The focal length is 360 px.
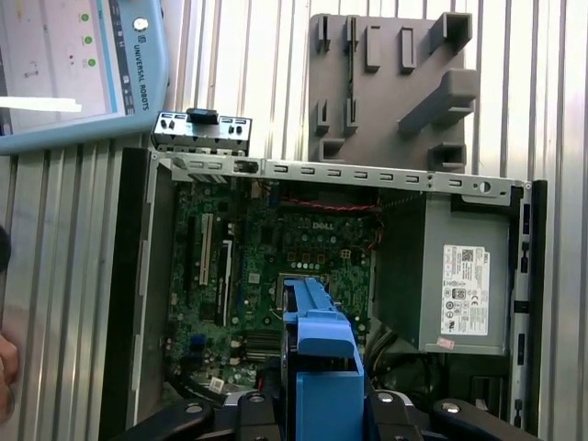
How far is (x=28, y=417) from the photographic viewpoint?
1.455ft

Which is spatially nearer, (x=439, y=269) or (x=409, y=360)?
(x=439, y=269)

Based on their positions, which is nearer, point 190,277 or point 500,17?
point 190,277

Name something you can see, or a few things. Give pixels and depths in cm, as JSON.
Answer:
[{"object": "grey metal box", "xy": [464, 277], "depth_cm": 31.8}, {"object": "disk", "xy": [319, 354], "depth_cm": 10.9}]

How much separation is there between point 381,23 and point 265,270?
35.6cm

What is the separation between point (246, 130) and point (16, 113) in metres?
0.305

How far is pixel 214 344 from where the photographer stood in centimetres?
43.8

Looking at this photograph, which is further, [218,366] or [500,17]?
[500,17]

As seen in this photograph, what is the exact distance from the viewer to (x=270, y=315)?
445 mm

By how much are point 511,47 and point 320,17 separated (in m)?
0.271

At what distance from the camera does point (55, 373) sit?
0.448 meters

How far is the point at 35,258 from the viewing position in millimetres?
450

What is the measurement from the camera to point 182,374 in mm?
423

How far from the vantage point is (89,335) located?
0.452 meters

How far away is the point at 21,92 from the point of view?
43.1 cm

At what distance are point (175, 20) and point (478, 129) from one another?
428 mm

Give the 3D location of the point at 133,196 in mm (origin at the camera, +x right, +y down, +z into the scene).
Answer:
(-129, -23, 290)

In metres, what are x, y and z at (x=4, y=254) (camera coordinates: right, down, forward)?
(-0.358, 0.036, 0.443)
